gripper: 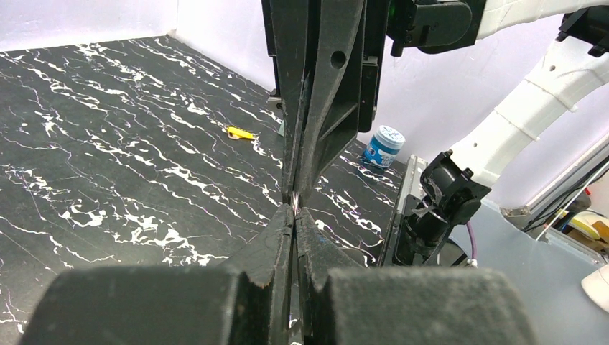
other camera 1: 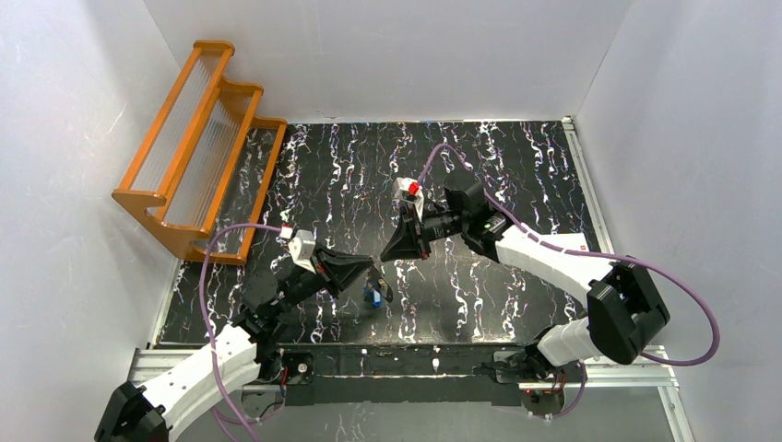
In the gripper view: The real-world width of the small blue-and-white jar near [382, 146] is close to 65 millimetres.
